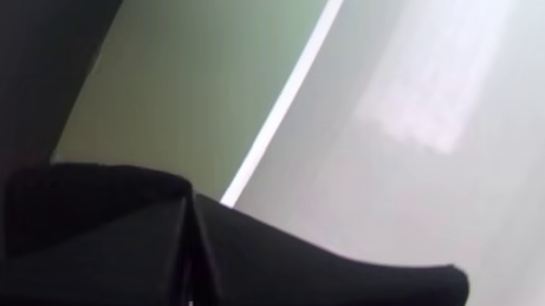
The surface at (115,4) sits 38 in from the camera.
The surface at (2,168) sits 37 in from the camera.
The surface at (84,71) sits 39 in from the camera.
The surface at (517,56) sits 22 in from the camera.
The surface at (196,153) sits 33 in from the camera.
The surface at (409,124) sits 25 in from the camera.
